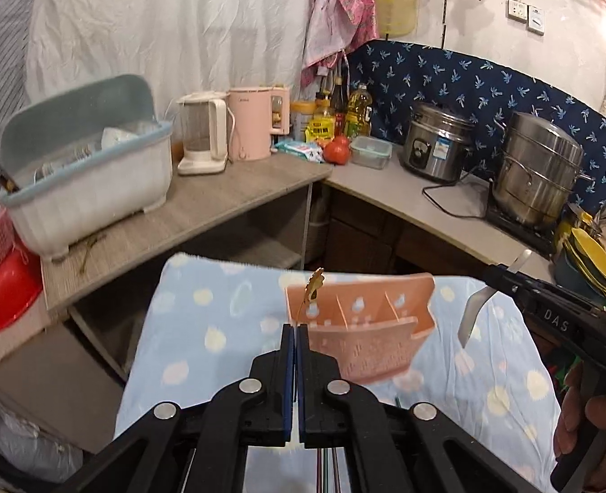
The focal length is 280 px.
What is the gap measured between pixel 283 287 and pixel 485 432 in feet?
1.38

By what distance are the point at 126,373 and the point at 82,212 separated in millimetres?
450

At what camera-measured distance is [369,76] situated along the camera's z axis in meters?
1.15

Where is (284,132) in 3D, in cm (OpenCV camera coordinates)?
(-5.6, -36.4, 83.1)

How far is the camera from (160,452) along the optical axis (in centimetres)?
4.5

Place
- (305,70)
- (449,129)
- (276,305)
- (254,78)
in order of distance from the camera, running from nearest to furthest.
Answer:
(276,305)
(449,129)
(254,78)
(305,70)

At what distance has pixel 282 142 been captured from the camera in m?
0.98

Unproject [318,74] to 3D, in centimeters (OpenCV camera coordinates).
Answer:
(7.8, -79.6, 110.8)

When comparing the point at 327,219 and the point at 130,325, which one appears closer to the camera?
the point at 130,325

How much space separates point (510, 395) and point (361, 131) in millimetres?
1035

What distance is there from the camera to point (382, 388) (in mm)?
347

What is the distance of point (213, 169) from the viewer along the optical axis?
73.6cm

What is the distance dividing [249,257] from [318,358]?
3.037 feet

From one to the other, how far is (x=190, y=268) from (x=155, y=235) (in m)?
0.11

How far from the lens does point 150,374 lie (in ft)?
1.06

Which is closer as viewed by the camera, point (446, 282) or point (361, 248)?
point (446, 282)

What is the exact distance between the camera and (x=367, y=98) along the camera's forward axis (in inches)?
38.69

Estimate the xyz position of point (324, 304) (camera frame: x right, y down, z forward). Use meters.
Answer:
(0.026, 0.069, 0.330)

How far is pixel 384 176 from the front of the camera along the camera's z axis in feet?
2.95

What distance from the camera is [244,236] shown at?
3.582ft

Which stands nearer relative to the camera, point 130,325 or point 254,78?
point 130,325

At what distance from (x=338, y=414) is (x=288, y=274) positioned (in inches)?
17.01

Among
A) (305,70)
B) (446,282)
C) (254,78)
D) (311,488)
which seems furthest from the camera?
(305,70)
